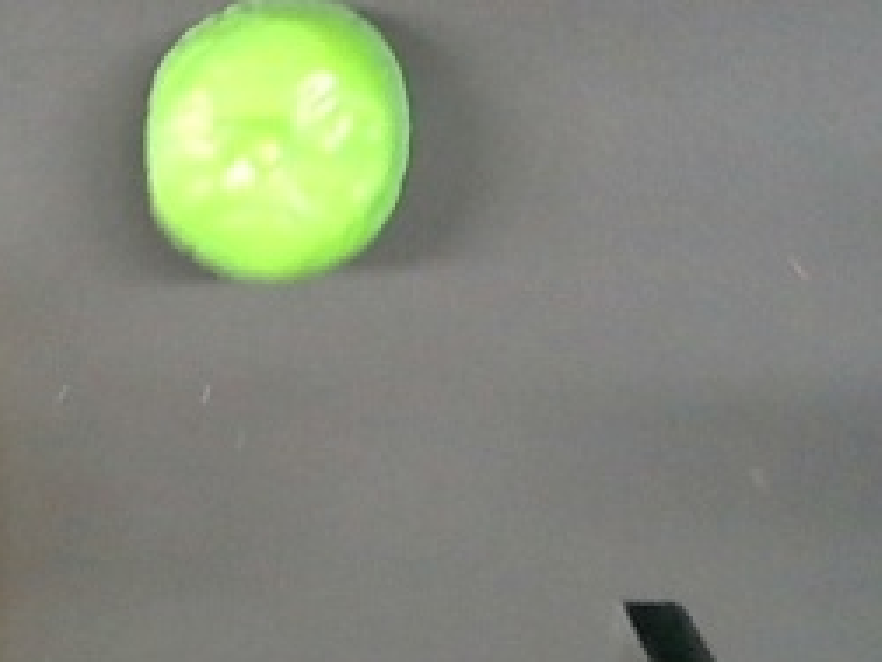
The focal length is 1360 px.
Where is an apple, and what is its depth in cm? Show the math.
Location: (281, 138)
Endpoints: (145, 140), (411, 140)
Span in pixels = 411 − 145 = 266 px
Actual span ≈ 6.4 cm
Distance = focal length × actual span / span in pixels = 1360 × 6.4 / 266 = 32.7 cm
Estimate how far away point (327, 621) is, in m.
0.404
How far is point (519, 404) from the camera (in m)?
0.394
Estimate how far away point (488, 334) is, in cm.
39.1
